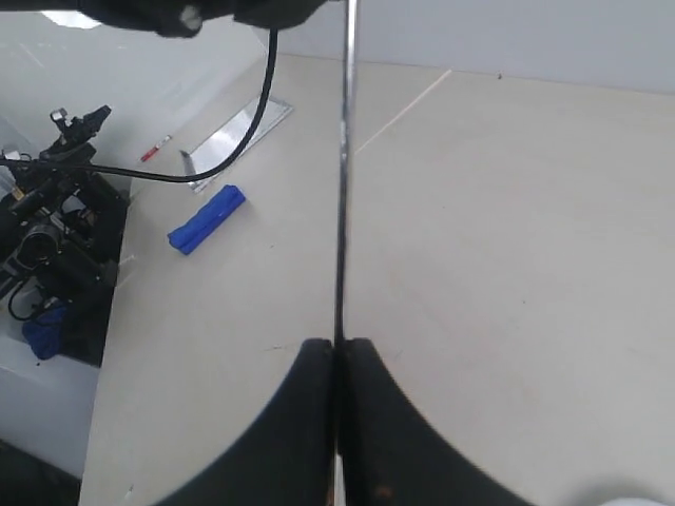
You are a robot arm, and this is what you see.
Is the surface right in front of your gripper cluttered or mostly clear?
Mostly clear

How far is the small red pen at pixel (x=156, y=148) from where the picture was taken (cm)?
about 189.8 cm

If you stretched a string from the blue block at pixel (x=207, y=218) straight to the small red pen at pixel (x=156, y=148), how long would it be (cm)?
about 113.0 cm

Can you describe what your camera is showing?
My dark gripper is over a pale tabletop with a blue object, a small red item and a flat silvery piece towards the upper left, next to some black equipment with a cable.

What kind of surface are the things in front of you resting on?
They are resting on a plain, pale beige tabletop.

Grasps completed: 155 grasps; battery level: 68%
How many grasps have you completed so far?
I have completed 155 grasps so far.

